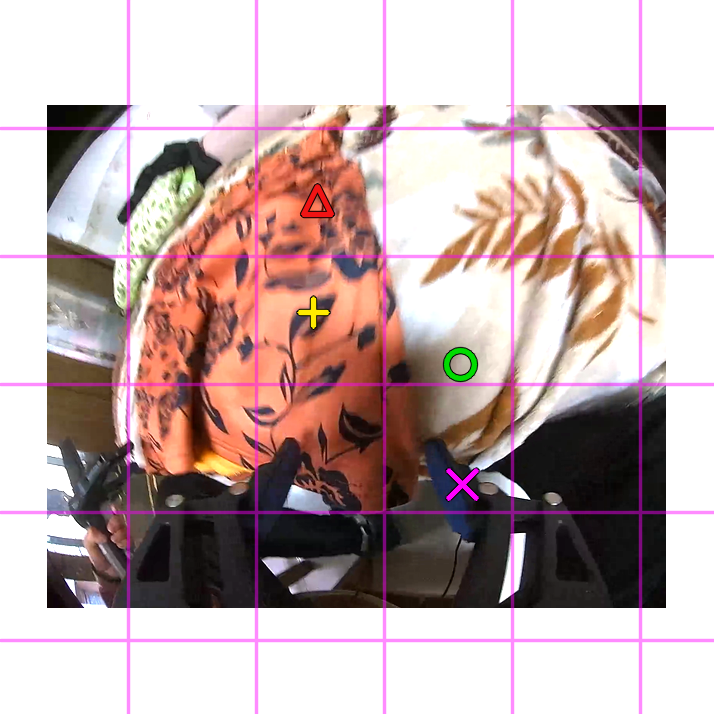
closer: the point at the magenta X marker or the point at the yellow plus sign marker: point at the magenta X marker
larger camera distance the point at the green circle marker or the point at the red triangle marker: point at the red triangle marker
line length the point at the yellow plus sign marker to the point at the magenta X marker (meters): 0.113
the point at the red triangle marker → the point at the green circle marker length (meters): 0.167
